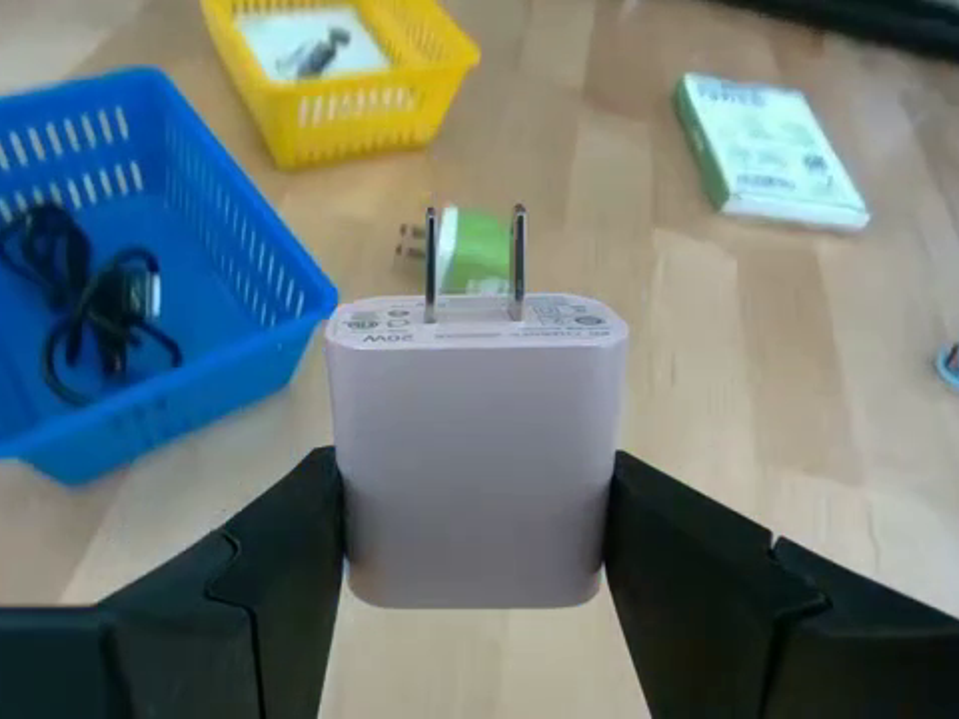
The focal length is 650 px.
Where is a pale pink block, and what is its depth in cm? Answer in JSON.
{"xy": [476, 450], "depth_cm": 8.7}
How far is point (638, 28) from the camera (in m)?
0.482
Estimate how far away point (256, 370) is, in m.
0.218
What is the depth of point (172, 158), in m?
0.279
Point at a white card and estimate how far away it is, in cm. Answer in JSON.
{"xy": [312, 46], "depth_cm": 36.9}
